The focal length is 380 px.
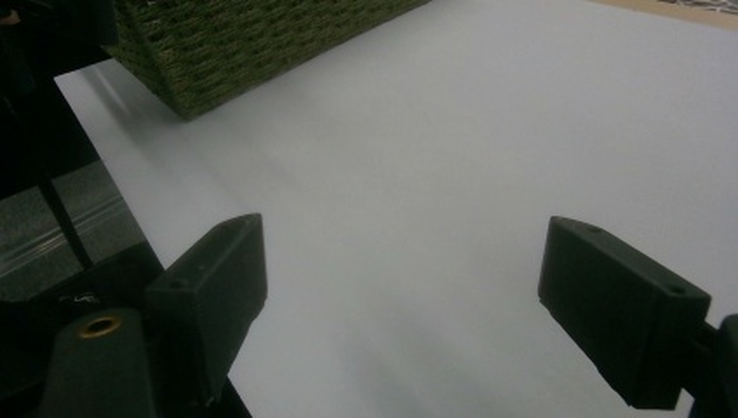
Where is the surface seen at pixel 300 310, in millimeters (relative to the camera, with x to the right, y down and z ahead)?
(-36, 54, 199)

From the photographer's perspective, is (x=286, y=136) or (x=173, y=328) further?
(x=286, y=136)

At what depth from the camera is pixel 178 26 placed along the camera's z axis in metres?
0.29

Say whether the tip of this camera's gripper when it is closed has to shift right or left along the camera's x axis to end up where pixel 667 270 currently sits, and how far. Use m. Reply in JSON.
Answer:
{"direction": "right", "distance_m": 0.047}

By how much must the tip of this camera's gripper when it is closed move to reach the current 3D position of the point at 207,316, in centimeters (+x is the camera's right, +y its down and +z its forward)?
(-3.7, 1.3, -4.5)

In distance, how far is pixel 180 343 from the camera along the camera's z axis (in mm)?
65

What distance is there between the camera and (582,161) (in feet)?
0.82

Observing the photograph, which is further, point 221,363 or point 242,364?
point 242,364

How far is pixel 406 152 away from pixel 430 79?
0.337 ft

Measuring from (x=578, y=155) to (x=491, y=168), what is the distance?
0.06 metres

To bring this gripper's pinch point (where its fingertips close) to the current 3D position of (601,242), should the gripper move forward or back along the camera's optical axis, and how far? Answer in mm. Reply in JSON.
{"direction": "back", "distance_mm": 32}

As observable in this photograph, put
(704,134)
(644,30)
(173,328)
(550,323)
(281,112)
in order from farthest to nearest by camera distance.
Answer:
(644,30), (281,112), (704,134), (550,323), (173,328)

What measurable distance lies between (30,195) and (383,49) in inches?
55.06

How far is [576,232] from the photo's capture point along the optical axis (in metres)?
0.09

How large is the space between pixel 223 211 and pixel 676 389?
0.798 ft

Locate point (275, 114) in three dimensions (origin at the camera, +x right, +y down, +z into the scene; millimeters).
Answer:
(-80, -82, 328)

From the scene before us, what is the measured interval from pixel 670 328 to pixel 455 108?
0.858 ft

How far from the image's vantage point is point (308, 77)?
36.5cm

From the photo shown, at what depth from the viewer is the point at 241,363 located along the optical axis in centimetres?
18.4

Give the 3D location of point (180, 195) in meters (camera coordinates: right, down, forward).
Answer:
(-0.135, -0.009, 0.270)

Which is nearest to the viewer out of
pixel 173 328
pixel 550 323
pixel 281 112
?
pixel 173 328

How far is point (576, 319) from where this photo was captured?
0.280ft

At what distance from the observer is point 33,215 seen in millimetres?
1166

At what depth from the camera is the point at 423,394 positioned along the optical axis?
0.17m

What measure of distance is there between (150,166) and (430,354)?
0.26 m

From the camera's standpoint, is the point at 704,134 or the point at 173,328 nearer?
the point at 173,328

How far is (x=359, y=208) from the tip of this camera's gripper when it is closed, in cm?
13.2
